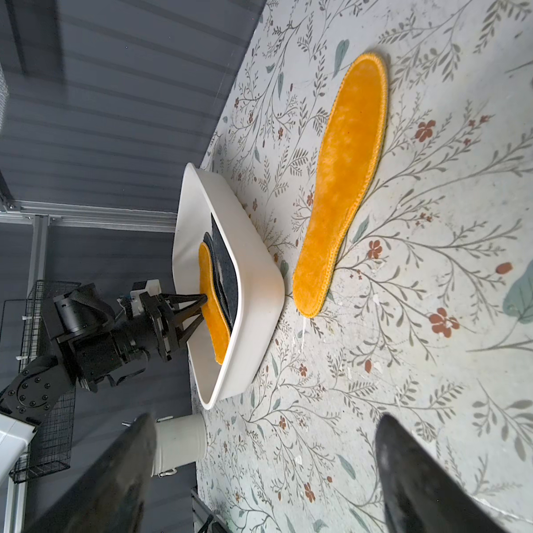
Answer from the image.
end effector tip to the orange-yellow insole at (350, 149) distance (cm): 24.0
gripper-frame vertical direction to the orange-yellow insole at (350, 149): up
